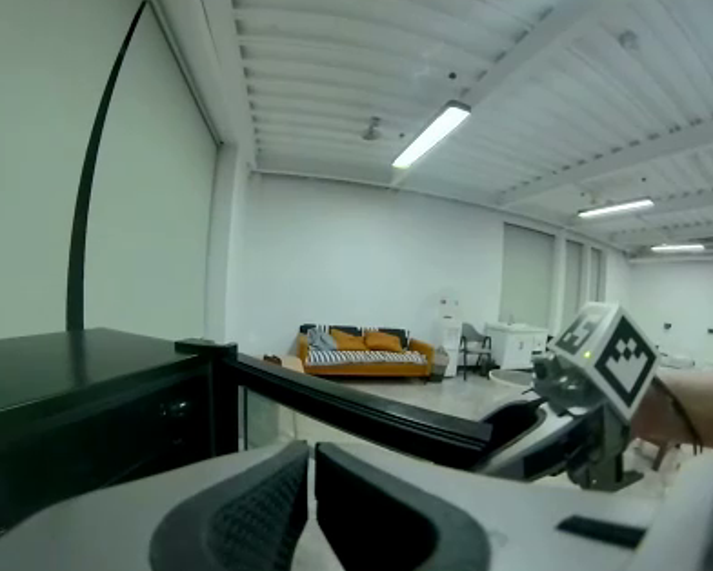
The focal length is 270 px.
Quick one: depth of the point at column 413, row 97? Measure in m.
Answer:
about 2.33 metres
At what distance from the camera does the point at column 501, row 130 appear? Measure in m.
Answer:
about 2.69 metres
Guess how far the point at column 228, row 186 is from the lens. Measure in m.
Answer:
about 2.56 metres
